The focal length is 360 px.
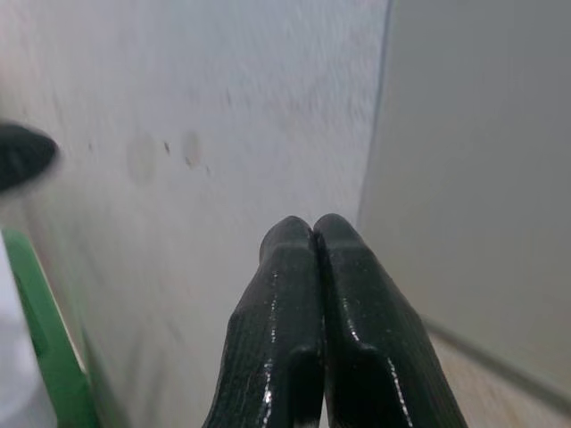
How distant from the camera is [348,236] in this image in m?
0.082

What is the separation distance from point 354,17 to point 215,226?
15.7 centimetres

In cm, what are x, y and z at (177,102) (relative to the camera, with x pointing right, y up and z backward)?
(-7.4, 7.3, -24.6)

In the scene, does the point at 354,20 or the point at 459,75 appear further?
the point at 354,20

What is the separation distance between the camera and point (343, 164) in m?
0.145

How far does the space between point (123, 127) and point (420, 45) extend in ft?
0.986

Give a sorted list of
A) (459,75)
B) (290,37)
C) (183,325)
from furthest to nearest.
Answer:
(183,325), (290,37), (459,75)

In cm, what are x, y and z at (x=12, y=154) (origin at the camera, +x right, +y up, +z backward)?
(-10.2, 2.1, -13.4)

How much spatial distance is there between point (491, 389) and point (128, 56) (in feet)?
1.041

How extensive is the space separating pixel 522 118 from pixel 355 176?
60mm

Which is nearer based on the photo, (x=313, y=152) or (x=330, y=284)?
(x=330, y=284)

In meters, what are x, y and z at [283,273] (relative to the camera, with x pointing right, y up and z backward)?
(0.000, -0.012, -0.068)

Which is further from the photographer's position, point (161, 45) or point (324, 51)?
point (161, 45)

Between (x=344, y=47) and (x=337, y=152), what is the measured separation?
0.039 meters

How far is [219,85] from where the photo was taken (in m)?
0.202

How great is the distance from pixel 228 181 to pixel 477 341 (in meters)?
0.152

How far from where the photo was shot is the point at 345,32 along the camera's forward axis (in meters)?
0.131

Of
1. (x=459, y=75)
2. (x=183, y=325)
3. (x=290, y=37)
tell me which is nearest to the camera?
(x=459, y=75)

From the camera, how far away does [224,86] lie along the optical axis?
7.87 inches

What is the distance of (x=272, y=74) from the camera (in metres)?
0.168

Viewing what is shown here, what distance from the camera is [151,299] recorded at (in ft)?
1.273

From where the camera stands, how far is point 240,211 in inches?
8.46

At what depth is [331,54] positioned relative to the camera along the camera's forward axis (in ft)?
0.456
